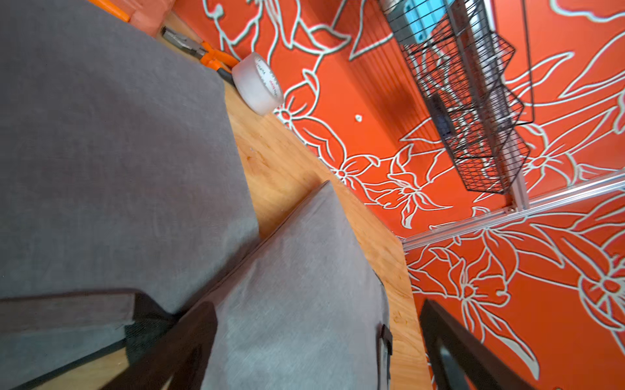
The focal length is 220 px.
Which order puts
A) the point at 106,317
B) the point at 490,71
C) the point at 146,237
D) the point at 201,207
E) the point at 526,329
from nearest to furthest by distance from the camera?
the point at 106,317
the point at 146,237
the point at 201,207
the point at 490,71
the point at 526,329

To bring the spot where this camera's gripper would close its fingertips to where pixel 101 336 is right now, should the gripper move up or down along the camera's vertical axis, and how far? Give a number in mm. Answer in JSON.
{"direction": "down", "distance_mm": 37}

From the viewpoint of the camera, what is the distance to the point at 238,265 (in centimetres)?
24.3

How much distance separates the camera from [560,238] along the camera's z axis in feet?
2.024

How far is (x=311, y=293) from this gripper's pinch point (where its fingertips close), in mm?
187

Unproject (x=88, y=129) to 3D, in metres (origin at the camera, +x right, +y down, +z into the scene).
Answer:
(-0.170, -0.042, 0.163)

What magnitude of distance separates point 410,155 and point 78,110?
2.027 ft

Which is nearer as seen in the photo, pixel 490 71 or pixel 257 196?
pixel 257 196

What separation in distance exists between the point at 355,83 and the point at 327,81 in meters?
0.060

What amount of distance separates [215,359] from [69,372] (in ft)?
0.312

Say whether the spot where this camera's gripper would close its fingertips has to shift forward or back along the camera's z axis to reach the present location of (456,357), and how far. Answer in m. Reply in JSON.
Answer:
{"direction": "back", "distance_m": 0.023}

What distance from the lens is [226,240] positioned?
236 millimetres

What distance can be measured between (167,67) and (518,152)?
749mm

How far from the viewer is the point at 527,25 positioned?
1.239ft

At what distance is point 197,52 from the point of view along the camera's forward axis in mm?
355

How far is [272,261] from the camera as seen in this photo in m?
0.247

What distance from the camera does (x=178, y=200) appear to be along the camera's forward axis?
7.96 inches

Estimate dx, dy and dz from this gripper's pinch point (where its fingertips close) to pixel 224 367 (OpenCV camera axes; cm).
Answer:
(-7.1, 7.9, 7.4)

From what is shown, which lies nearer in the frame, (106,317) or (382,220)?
(106,317)

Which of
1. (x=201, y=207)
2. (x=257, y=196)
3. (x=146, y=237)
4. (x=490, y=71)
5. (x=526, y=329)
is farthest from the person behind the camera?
(x=526, y=329)

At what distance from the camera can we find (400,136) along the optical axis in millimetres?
559

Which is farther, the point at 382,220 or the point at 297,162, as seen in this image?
the point at 382,220

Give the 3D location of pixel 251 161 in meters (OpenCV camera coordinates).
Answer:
(-0.108, -0.044, 0.370)

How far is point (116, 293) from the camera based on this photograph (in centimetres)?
14.5

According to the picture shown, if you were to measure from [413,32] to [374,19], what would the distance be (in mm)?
164

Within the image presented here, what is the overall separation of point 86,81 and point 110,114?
2.8 cm

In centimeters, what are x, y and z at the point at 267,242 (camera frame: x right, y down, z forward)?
(-5.9, 6.2, 26.9)
